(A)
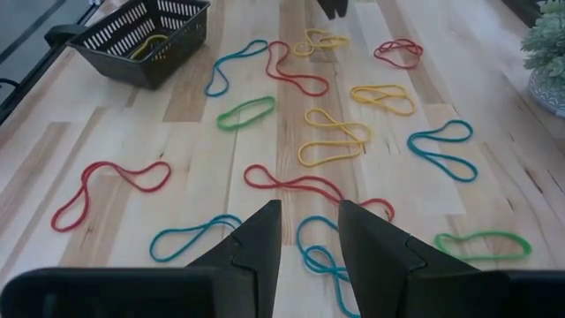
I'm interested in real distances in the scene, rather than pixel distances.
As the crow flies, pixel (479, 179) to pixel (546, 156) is 88 mm.
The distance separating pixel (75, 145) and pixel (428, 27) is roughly 522 mm.
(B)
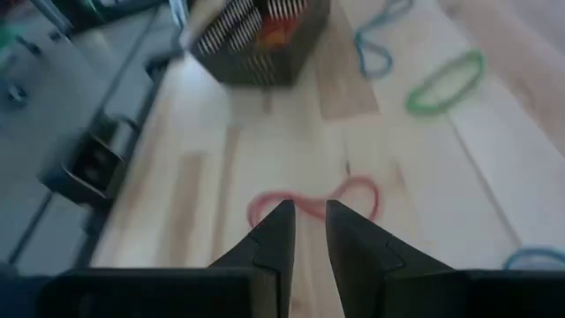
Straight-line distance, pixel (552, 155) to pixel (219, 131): 239 mm.
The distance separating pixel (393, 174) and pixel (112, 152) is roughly 231 mm.
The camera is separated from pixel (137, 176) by 258 mm.
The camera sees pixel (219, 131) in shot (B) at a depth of 264 mm.
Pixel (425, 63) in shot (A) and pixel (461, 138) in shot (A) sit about 141 mm from each other.
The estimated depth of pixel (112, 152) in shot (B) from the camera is 249 mm.
